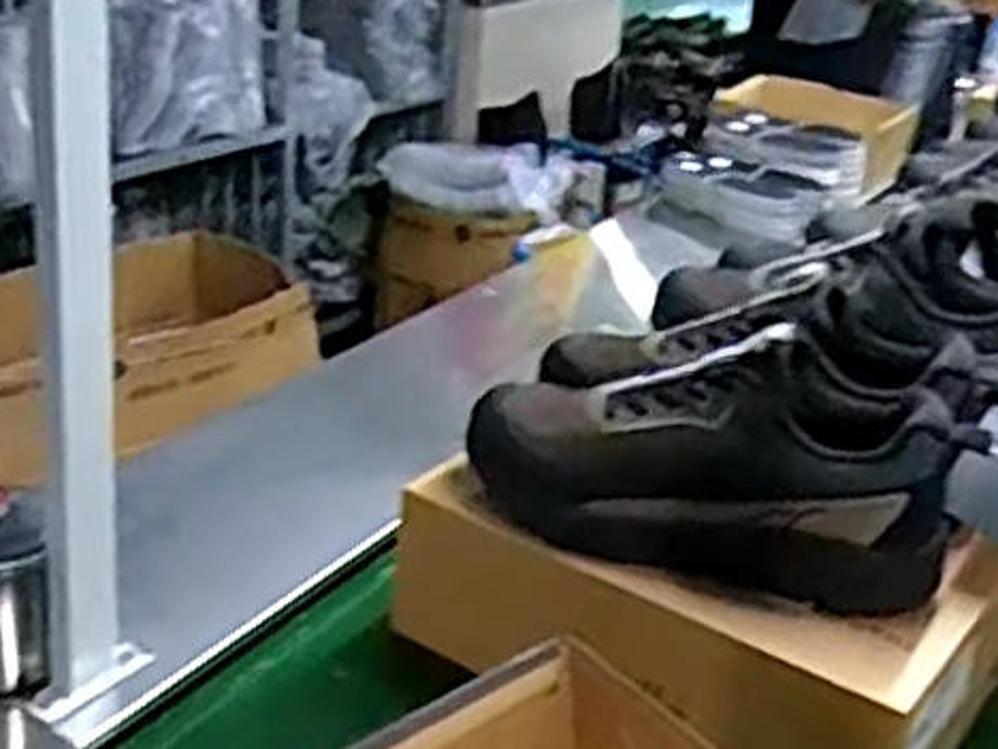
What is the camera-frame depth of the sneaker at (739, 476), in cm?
89.2
